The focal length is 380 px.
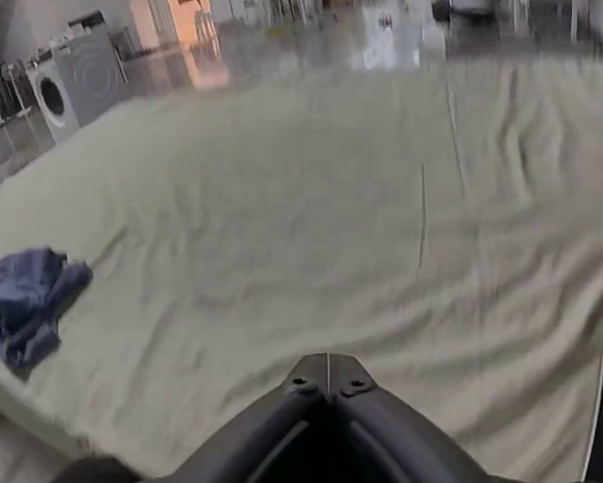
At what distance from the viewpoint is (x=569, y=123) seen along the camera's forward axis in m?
0.591

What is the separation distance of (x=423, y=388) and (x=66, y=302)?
47.7 cm

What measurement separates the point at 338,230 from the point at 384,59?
313.4 cm

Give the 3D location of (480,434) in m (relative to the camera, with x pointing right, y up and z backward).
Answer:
(0.141, -0.161, -0.258)

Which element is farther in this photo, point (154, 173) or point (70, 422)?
point (154, 173)

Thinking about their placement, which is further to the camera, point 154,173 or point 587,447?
point 154,173

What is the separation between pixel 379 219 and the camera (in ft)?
1.626

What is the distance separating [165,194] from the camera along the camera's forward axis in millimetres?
669

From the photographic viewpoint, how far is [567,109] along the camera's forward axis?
0.634 metres

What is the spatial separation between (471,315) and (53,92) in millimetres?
3195

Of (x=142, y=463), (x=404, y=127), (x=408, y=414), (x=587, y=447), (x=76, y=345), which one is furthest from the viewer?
(x=404, y=127)

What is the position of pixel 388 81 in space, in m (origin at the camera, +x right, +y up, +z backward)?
(0.239, 0.438, -0.947)

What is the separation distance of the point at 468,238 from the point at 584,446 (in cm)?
27.9

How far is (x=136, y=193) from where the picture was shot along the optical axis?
700 mm

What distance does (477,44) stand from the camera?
2993 mm

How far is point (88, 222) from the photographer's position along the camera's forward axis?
0.648m

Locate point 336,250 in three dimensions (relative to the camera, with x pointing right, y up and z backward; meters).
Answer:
(0.044, -0.011, -0.467)

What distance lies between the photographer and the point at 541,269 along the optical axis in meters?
0.366

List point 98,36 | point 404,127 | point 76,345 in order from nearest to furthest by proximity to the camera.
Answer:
point 76,345, point 404,127, point 98,36

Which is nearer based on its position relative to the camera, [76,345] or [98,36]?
[76,345]

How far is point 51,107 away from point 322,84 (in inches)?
105.56

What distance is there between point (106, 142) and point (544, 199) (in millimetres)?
1152

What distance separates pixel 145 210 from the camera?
0.641m
